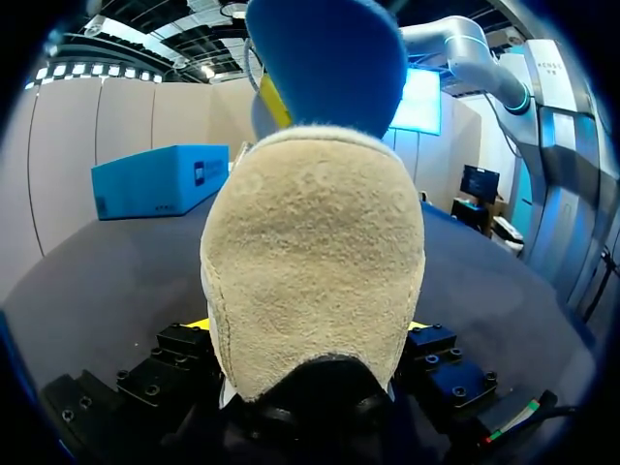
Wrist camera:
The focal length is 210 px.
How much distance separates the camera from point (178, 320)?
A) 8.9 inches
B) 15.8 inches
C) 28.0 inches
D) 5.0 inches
D
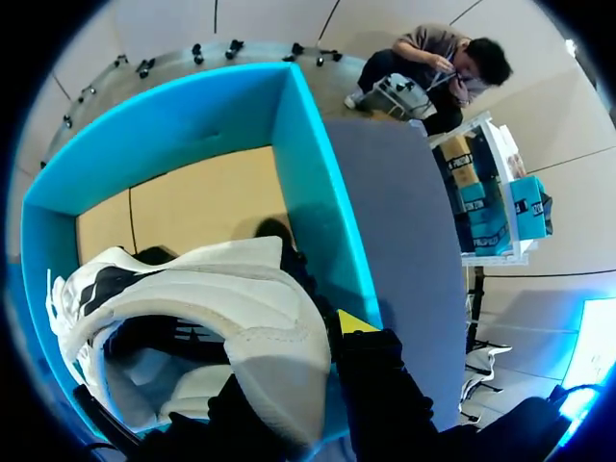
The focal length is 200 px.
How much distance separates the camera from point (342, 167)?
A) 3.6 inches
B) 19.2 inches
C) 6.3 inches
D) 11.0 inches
D
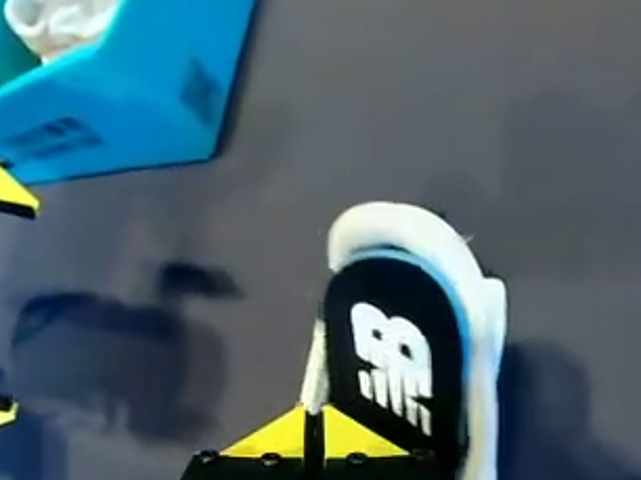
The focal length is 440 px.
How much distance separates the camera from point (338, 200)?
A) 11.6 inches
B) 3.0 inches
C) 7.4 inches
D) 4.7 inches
A
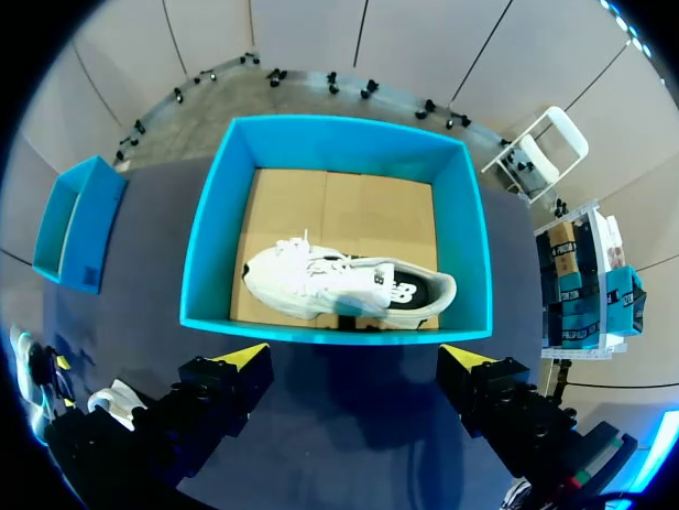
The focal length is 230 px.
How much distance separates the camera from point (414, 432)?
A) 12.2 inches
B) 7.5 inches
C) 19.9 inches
A
